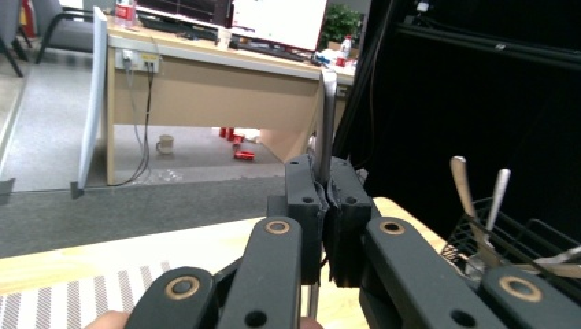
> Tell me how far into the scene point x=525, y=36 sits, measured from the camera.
around 1.012 m
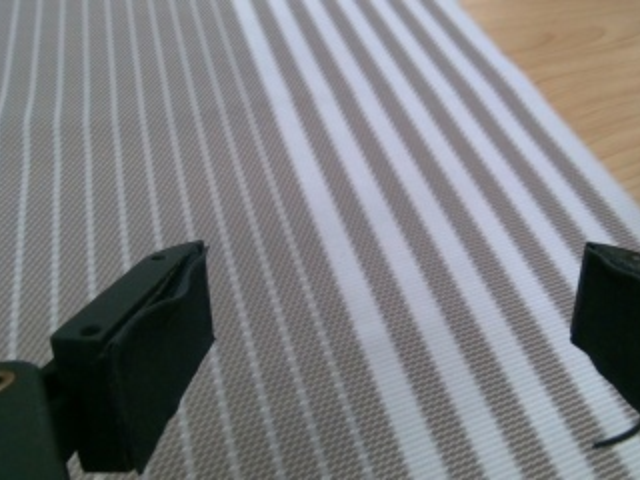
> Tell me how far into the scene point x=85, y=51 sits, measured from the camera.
around 0.251 m
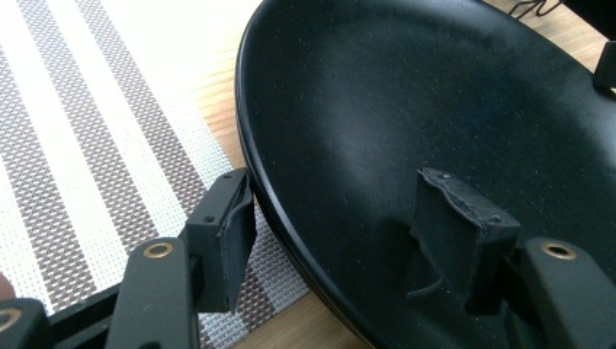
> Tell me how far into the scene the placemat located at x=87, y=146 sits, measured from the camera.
around 0.121 m
